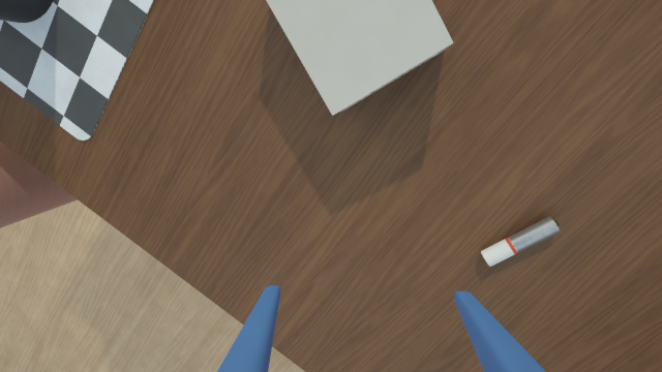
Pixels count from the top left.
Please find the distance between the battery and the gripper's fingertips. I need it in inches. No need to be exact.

5 inches.

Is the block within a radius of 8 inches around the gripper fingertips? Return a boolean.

True

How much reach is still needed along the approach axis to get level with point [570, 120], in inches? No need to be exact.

4 inches.

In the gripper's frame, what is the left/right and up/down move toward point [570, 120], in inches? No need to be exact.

Right 5 inches, up 2 inches.

